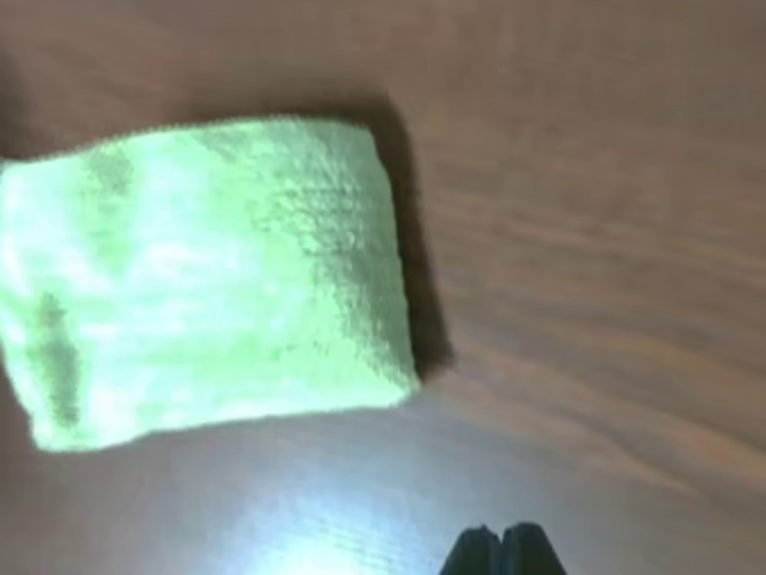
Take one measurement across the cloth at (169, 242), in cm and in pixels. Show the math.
Real size: about 10.9 cm
Edge pixels: (153, 130), (196, 424)
Size in the image = sqrt((196 - 153)^2 + (424 - 130)^2) = 297 px
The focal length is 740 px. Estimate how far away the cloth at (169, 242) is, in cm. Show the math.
Depth = focal length * real size / size in the image = 740 * 10.9 / 297 = 27.2 cm
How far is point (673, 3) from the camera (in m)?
0.28
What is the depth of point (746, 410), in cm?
26.3
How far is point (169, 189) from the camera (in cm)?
25.5
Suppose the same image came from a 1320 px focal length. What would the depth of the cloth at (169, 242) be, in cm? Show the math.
Depth = focal length * real size / size in the image = 1320 * 10.9 / 297 = 48.4 cm
